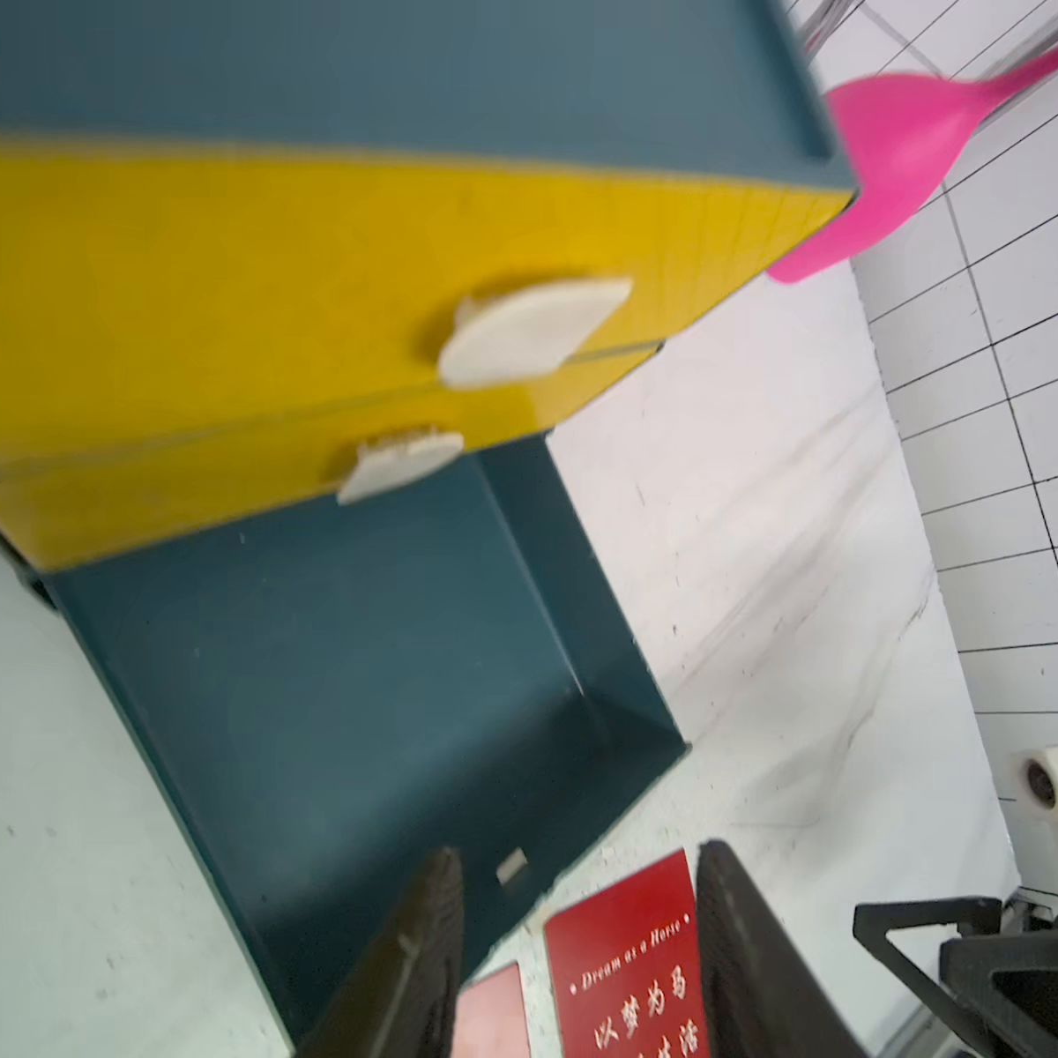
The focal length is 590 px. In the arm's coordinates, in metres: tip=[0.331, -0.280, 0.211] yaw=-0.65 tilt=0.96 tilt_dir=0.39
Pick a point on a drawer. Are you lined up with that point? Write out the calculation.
Drawer: at (76, 512)
Spot straight below the gripper: (296, 793)
Error right in the image ~ -0.078 m
Error up in the image ~ 0.063 m
Image right, in the arm's axes = (cos(yaw), sin(yaw)) = (cos(-0.65), sin(-0.65)) = (0.796, -0.605)
Image up, in the arm's axes = (-sin(yaw), cos(yaw)) = (0.605, 0.796)
Move = error right * image right + error up * image up = -0.078 * (0.796, -0.605) + 0.063 * (0.605, 0.796) = (-0.024, 0.097) m
Goal = tip + move = (0.331, -0.280) + (-0.024, 0.097) = (0.307, -0.183) m
Length of the move = sqrt((-0.024)**2 + 0.097**2) = 0.100 m
Lined up (within 0.02 m)? 0.100 >= 0.02, so no
